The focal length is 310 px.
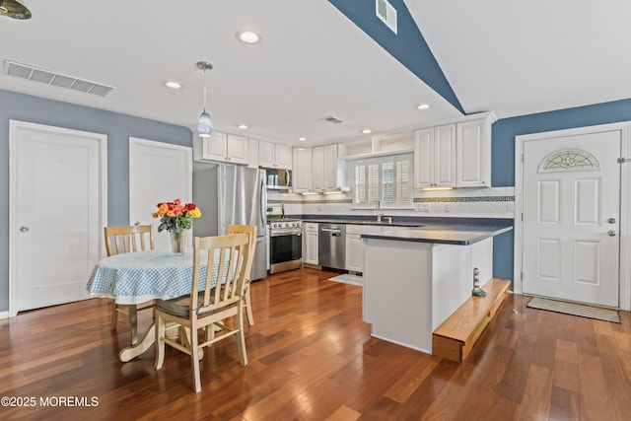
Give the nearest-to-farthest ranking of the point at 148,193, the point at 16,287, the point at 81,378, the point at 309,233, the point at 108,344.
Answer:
the point at 81,378, the point at 108,344, the point at 16,287, the point at 148,193, the point at 309,233

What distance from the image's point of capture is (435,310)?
246 centimetres

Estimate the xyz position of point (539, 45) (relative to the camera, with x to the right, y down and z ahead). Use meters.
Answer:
(2.00, -1.47, 2.78)

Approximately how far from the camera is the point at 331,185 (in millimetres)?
5703

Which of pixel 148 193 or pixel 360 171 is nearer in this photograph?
pixel 148 193

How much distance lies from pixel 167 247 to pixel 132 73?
98.7 inches

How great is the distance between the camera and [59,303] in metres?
3.68

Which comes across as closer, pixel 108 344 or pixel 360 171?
pixel 108 344

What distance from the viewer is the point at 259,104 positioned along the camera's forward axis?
142 inches

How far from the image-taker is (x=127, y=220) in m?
4.10

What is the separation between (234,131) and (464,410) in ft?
14.6

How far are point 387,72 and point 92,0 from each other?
215 cm

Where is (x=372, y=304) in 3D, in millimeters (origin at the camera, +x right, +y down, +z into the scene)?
(513, 847, 2814)

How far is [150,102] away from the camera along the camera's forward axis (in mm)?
3576

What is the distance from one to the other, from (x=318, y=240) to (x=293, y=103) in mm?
2683

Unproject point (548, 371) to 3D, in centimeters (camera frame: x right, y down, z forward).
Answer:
(165, 114, 221)

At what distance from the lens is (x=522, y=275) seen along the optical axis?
4160 millimetres

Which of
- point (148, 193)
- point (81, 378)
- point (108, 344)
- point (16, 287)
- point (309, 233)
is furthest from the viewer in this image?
point (309, 233)

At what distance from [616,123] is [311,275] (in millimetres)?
4430

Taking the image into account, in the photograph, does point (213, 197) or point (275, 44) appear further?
point (213, 197)

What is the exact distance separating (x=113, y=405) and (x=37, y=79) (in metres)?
3.01

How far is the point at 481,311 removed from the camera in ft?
9.47

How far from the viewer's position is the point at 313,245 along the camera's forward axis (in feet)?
18.7
